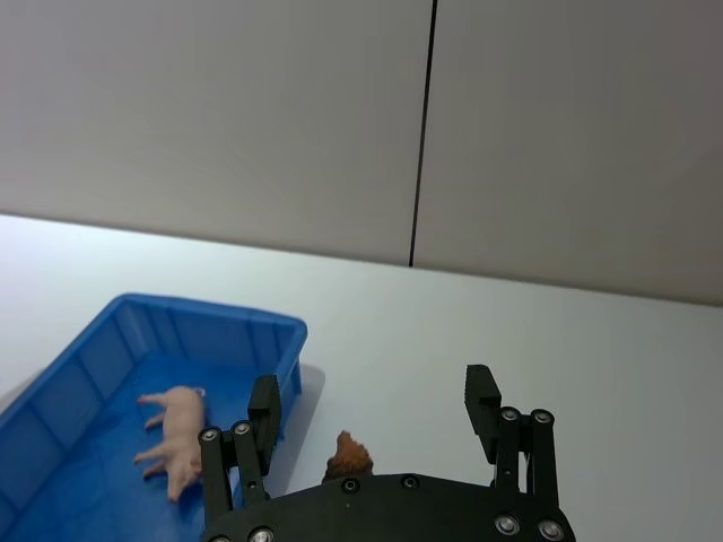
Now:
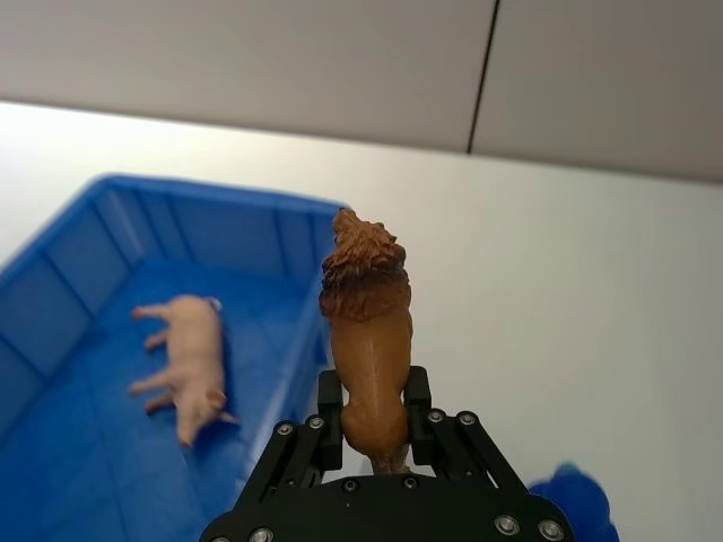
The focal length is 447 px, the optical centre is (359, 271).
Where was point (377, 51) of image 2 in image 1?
[334, 191]
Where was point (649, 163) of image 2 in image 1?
[548, 274]
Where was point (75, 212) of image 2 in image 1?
[99, 323]
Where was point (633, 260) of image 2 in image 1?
[528, 354]
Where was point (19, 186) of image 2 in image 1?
[46, 292]
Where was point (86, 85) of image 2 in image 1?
[105, 208]
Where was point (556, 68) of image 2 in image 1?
[467, 206]
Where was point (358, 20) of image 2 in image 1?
[319, 171]
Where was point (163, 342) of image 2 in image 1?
[159, 423]
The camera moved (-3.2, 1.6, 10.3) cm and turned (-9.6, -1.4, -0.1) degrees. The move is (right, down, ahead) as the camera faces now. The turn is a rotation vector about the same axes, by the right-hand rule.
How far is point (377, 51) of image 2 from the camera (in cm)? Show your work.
Match in image 1: (334, 191)
Lens distortion: small
Corrected for the turn = (334, 191) rotated by (9.6, 1.4, 0.1) degrees = (344, 111)
Disparity in y = 111 - 51 = 60 px
Pixels from centre = 111 - 271 = -160 px
Depth = (focal length * move down - pixels from centre * move ahead) / disparity = (447 * 1.6 - (-160) * 10.3) / 60 = (715.2 - (-1648)) / 60 = 2363.2 / 60 = 39.4 cm
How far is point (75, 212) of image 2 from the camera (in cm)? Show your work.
Match in image 1: (99, 323)
Lens distortion: small
Corrected for the turn = (99, 323) rotated by (9.6, 1.4, 0.1) degrees = (115, 247)
Disparity in x = 115 - 75 = 40 px
Pixels from centre = 115 - 359 = -244 px
Depth = (focal length * move right - pixels from centre * move ahead) / disparity = (447 * (-3.2) - (-244) * 10.3) / 40 = (-1430.4 - (-2513.2)) / 40 = 1082.8 / 40 = 27.1 cm
